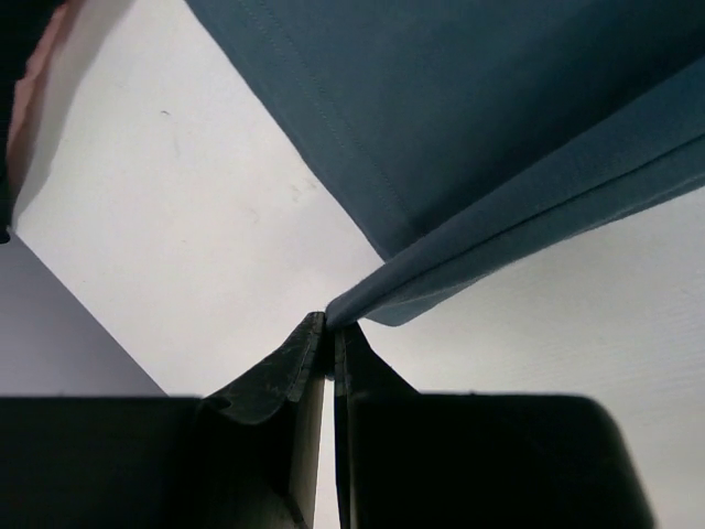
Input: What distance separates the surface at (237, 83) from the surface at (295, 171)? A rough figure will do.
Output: 5 centimetres.
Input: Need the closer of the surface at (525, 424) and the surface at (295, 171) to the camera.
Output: The surface at (525, 424).
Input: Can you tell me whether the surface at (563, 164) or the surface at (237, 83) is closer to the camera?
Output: The surface at (563, 164).
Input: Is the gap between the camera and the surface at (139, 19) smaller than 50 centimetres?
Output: Yep.
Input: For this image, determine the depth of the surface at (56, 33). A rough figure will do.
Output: 21 centimetres.
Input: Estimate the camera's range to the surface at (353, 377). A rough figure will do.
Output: 9 centimetres.
